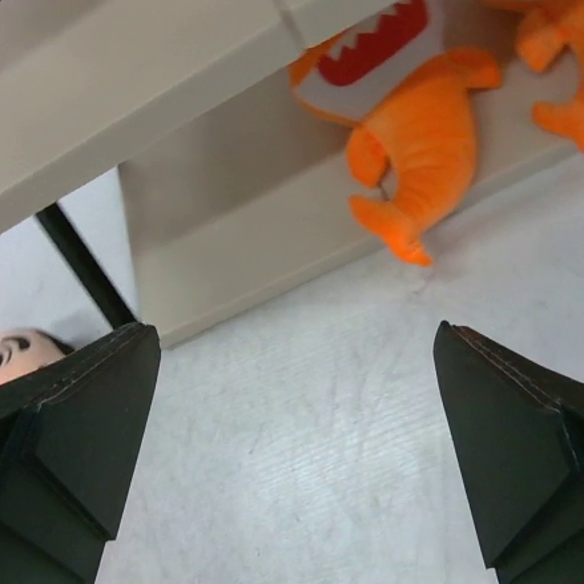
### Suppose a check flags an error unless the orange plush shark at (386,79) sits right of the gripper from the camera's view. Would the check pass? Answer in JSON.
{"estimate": "yes"}

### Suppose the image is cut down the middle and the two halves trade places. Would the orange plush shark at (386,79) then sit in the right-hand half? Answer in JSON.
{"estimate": "no"}

